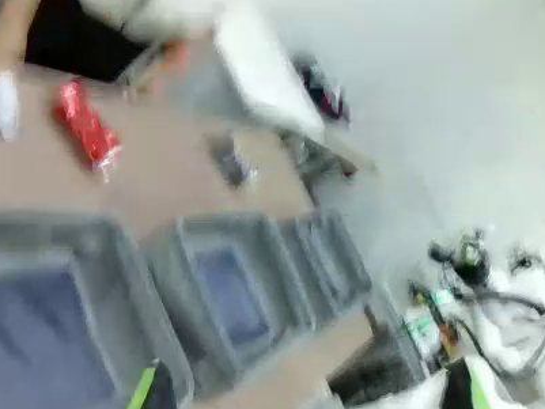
If I'm looking through this camera, how far away is the point at (407,156) (metres)? Leave out the unit. Answer: 3.72
Give the depth of the point at (423,311) relative to the camera. [metres] Leave out the unit. Answer: 2.08
Determine the additional camera distance of the point at (392,64) over the point at (158,401). [metres] Leave out the unit. Answer: 3.41
Please tell me whether the point at (489,37) or the point at (273,262) is farther from the camera. Answer: point at (489,37)
The point at (422,214) is less than 9 metres from camera, true? Answer: Yes
